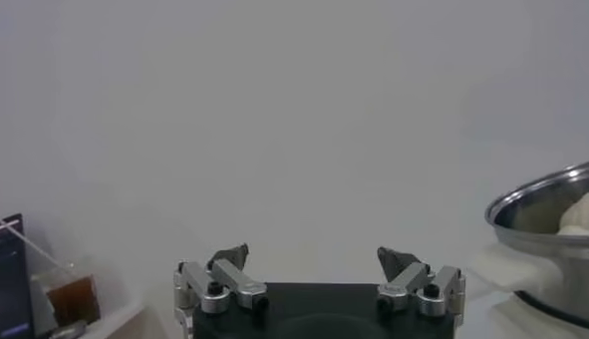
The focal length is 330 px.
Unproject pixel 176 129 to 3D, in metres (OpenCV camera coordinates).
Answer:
(-0.232, -0.080, 0.652)

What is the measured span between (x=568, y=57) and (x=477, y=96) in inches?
6.77

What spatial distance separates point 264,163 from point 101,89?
1.195 ft

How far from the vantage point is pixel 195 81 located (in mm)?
645

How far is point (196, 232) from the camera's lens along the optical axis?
657 mm

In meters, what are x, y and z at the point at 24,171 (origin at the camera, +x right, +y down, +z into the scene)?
(-0.561, 0.005, 0.686)

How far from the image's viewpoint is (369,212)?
622 millimetres

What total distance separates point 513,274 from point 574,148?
1.530 feet

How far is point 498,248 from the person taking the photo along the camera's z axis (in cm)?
31.4

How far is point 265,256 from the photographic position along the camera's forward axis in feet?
2.119

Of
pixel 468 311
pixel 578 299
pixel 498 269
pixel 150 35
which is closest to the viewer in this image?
pixel 578 299

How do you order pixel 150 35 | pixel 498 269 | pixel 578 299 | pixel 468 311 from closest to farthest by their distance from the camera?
1. pixel 578 299
2. pixel 498 269
3. pixel 468 311
4. pixel 150 35

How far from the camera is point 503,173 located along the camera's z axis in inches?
23.37

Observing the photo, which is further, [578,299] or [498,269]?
[498,269]

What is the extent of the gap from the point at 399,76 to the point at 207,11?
38.9cm

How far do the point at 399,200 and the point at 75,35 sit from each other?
72.1 centimetres

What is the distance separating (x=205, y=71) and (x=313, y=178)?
29.6 cm

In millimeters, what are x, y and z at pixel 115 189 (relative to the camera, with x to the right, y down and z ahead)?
(-364, 41, 669)

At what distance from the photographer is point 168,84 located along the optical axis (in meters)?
0.651

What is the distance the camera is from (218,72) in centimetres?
64.0

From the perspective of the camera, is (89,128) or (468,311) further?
(89,128)

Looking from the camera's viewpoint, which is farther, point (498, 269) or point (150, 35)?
point (150, 35)

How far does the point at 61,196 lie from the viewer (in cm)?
68.1
